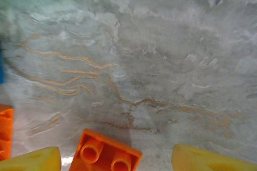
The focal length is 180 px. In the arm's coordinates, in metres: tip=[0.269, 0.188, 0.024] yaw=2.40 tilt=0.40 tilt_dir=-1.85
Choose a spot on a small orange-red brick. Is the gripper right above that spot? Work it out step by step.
Small orange-red brick: pixel (102, 164)
Where the gripper would land: (116, 153)
Error right in the image: about -0.009 m
Error up in the image: about -0.007 m
Image right, in the arm's axes = (cos(yaw), sin(yaw)) = (cos(2.40), sin(2.40)) = (-0.737, 0.675)
Image up, in the arm's axes = (-sin(yaw), cos(yaw)) = (-0.675, -0.737)
Move = error right * image right + error up * image up = -0.009 * (-0.737, 0.675) + (-0.007) * (-0.675, -0.737) = (0.011, -0.001) m
Target = tip + move = (0.269, 0.188) + (0.011, -0.001) = (0.280, 0.187) m
Length of the move = sqrt(0.011^2 + (-0.001)^2) = 0.011 m
Lined up (within 0.02 m)? 0.011 < 0.02, so yes
